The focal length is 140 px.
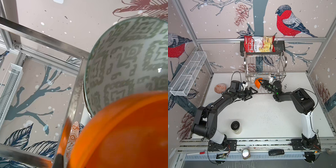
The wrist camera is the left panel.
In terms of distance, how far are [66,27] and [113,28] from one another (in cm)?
36.9

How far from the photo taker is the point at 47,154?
2.074 ft

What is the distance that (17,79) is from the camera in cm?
56.5

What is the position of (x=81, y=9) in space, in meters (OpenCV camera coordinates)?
(-0.008, -0.193, 0.390)

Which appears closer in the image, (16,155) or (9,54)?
(16,155)

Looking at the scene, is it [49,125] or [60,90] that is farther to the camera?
[60,90]

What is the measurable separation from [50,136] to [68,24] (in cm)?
46.4

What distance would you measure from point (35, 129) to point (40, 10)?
469 millimetres

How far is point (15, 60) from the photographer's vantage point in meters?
0.630

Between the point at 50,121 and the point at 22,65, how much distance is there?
0.285 m

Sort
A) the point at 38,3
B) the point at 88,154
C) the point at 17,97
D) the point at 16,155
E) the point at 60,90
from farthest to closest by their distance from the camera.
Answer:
the point at 60,90 > the point at 17,97 > the point at 38,3 > the point at 16,155 > the point at 88,154

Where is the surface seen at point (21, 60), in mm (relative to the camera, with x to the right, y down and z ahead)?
(-301, -106, 643)

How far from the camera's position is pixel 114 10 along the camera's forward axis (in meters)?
0.366

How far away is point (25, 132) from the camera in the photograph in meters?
0.619

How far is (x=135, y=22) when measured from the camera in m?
0.141

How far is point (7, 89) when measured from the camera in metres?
0.587

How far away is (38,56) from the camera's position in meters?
0.670

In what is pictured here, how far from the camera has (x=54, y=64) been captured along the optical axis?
2.282 feet

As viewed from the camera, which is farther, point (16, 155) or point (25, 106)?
point (25, 106)

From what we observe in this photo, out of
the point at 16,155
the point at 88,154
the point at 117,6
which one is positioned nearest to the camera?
the point at 88,154

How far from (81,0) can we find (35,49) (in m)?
0.376

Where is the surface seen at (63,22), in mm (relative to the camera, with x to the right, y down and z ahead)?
(-70, -188, 455)

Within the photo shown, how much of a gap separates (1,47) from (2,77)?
138 mm
